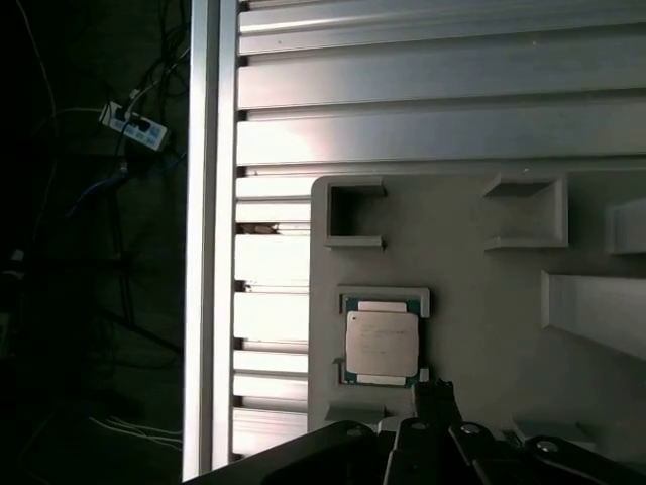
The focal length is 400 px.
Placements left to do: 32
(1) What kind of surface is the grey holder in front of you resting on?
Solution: It's resting on a surface of ridged, silvery metal profiles.
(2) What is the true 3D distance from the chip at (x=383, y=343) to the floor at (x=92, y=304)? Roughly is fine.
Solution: ~1081 millimetres.
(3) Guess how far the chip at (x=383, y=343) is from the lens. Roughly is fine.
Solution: ~232 millimetres.
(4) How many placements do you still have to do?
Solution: I have 32 placements left to do.
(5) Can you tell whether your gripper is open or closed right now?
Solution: Not clearly from this view
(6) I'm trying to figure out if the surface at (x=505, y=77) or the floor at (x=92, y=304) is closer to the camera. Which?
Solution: The surface at (x=505, y=77).
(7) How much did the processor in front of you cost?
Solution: I can't tell what the processor cost just by looking at it.
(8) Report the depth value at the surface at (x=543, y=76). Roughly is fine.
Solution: ~235 millimetres.
